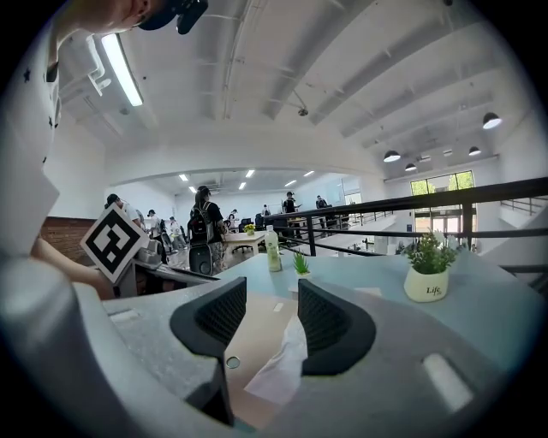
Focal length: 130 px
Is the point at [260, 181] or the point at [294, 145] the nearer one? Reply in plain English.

Pretty sure it's the point at [294, 145].

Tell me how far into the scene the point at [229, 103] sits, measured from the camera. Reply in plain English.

Its depth is about 2.06 m.

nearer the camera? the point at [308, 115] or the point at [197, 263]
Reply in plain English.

Looks like the point at [197, 263].

